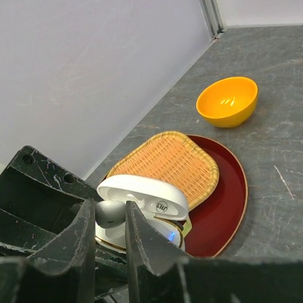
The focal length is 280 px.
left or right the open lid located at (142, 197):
Right.
